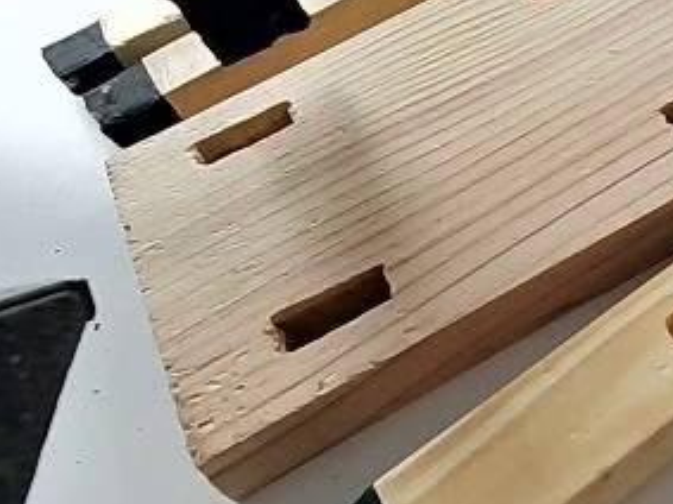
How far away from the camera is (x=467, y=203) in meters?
0.209

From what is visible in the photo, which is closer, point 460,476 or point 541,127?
point 460,476

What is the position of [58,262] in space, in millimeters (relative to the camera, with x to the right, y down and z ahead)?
(-100, 4, 290)

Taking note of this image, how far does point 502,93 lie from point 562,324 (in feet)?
0.262

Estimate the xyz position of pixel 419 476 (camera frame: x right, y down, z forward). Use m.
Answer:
(0.020, 0.054, 0.173)

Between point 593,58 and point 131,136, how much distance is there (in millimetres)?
182

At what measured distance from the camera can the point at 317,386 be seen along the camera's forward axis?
191 millimetres

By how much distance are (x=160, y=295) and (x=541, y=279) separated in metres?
0.113

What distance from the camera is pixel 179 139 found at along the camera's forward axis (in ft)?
0.888

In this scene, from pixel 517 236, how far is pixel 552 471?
0.065m

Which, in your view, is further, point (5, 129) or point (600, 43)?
point (5, 129)

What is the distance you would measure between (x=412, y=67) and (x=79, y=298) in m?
0.179

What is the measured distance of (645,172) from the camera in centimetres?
19.4

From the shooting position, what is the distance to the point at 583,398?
0.169 m

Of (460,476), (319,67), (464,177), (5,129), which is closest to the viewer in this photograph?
(460,476)

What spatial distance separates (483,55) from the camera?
0.243m

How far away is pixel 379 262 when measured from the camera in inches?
8.16

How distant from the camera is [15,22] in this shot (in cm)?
40.5

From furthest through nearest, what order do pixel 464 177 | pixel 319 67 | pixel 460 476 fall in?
pixel 319 67
pixel 464 177
pixel 460 476

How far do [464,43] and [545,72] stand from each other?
0.034 meters

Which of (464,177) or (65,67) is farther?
(65,67)

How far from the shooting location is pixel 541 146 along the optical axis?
0.695ft

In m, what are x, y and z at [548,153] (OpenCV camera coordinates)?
(0.063, -0.030, 0.210)
